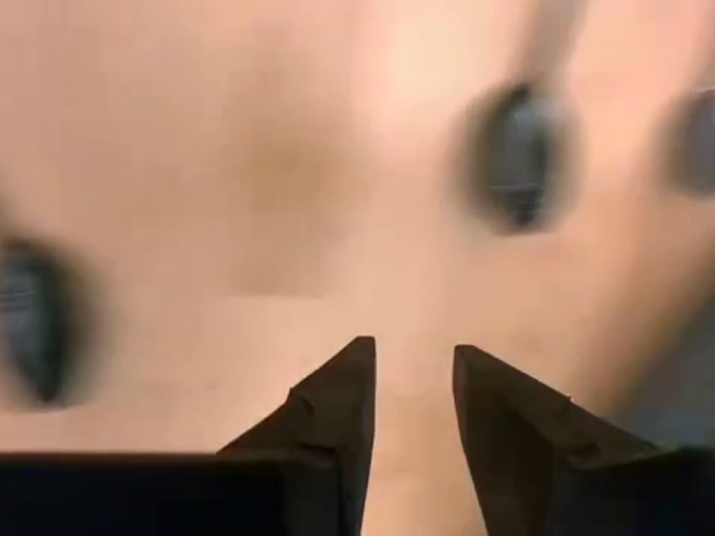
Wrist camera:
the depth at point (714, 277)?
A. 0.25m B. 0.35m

A.

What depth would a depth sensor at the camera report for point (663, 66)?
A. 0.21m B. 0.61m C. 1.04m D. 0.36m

A.

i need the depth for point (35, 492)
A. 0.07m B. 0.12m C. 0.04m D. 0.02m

C.

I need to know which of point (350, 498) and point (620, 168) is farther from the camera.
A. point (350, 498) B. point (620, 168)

B.

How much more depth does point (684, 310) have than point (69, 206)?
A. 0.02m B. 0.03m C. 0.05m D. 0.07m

D.

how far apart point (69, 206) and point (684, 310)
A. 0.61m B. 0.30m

B.

